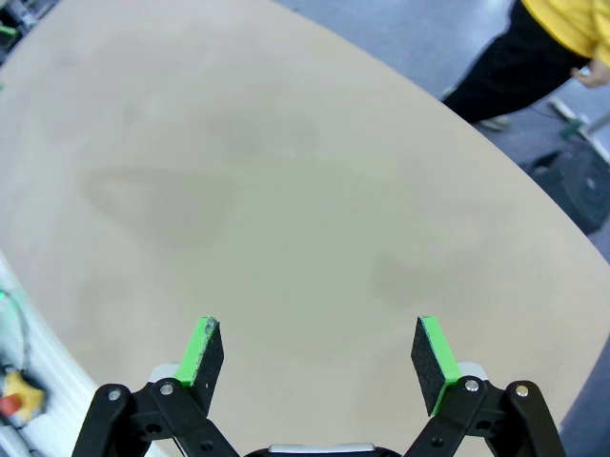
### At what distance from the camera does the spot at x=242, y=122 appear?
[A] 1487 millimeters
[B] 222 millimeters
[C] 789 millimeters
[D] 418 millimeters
[D]

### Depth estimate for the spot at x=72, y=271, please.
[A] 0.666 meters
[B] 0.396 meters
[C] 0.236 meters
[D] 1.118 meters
[B]

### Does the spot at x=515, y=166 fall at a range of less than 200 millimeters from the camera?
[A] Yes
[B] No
[B]

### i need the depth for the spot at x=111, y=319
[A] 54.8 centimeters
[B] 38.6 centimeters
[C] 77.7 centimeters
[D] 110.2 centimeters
[B]

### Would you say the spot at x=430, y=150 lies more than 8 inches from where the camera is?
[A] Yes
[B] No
[A]

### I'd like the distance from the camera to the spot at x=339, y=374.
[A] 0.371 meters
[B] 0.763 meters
[A]

